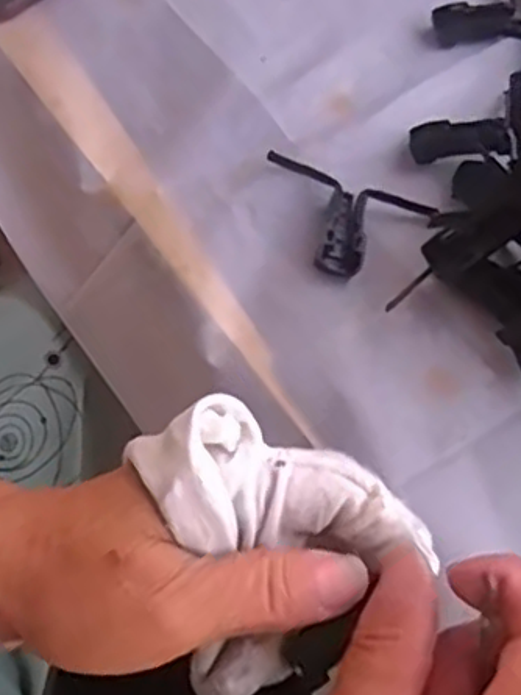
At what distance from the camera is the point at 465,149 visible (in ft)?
1.423

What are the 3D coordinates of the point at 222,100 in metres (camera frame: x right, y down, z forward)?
(-0.020, -0.127, 0.453)

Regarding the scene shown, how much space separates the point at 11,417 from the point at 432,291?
21.6 cm

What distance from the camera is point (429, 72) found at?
470 millimetres

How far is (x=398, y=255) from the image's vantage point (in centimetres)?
41.7

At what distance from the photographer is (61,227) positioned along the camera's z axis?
446 millimetres

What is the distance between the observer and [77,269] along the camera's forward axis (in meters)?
0.445

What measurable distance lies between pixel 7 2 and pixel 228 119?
0.154 metres

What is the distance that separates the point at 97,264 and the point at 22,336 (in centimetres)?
5.8

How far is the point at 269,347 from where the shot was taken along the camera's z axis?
0.395m

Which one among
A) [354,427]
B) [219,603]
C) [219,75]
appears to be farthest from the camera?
[219,75]

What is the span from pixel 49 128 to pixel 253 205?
0.124 metres

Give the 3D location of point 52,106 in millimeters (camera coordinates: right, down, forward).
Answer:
(-110, -127, 458)

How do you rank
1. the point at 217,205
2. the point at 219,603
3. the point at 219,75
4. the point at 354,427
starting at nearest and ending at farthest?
the point at 219,603 → the point at 354,427 → the point at 217,205 → the point at 219,75

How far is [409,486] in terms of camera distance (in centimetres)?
36.1

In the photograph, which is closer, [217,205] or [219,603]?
[219,603]

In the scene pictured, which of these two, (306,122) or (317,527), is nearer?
(317,527)

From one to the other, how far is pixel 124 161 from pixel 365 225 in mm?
126

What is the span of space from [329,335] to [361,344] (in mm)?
14

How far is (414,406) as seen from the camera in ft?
1.255

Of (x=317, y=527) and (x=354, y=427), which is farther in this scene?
(x=354, y=427)

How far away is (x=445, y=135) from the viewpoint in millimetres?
439

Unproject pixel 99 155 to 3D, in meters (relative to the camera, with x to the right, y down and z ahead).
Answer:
(-0.083, -0.098, 0.444)
